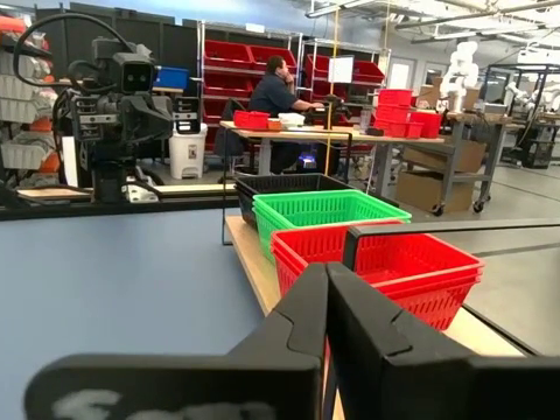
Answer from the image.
Estimate the camera's range to the spot at (386, 194). Measure in centimeters. Number only.
353
Compute the depth of the spot at (19, 153) in camera coordinates. Measure in centimeters. Number only.
227
What's the length of the vector from the spot at (455, 180) to the spot at (273, 286), in centimeters? Number only.
329
